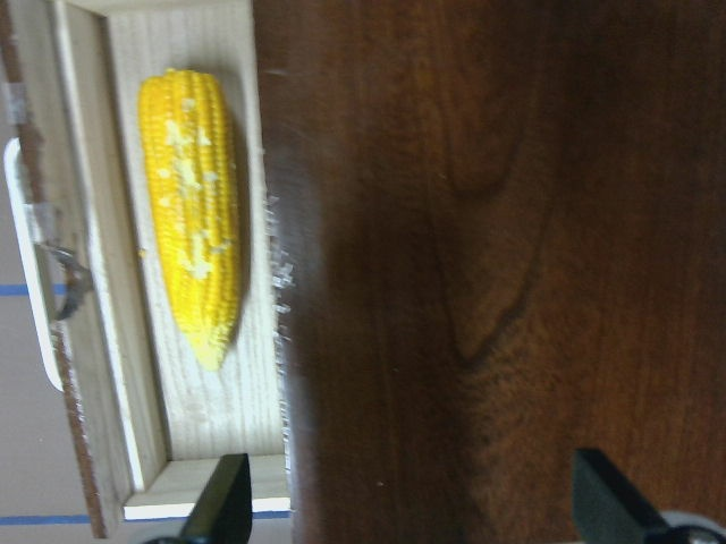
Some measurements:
camera depth of the surface at (99, 258) = 31 cm
the surface at (87, 221) distance to camera = 31 cm
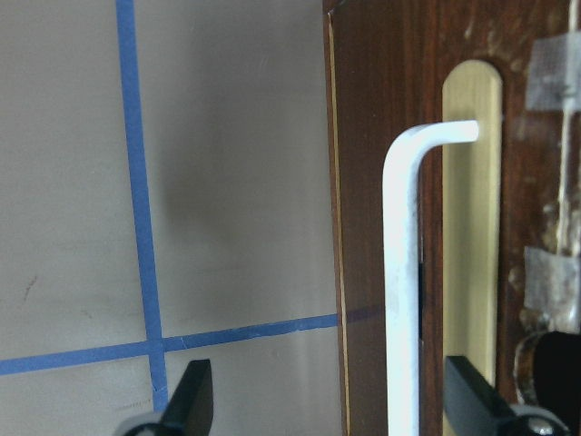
camera depth of the white bar handle at (403, 273) = 15 cm
the surface at (185, 111) distance to camera = 27 cm
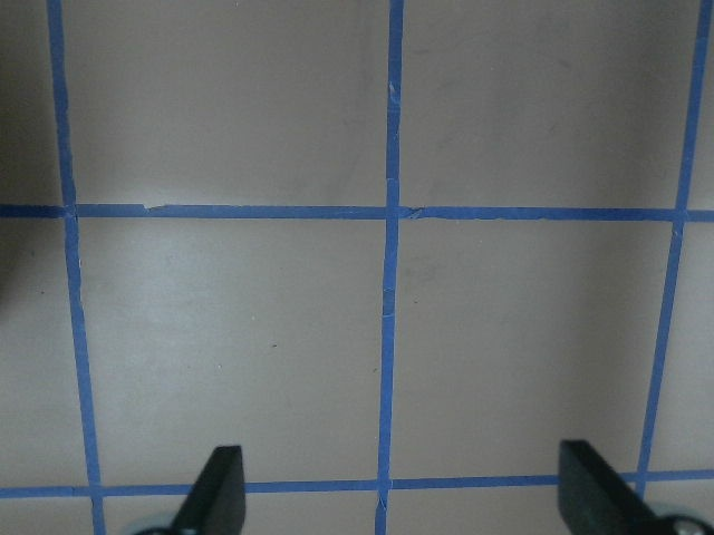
camera depth of the brown bench at (224, 334) = 42 cm
the surface at (187, 68) distance to camera = 38 cm
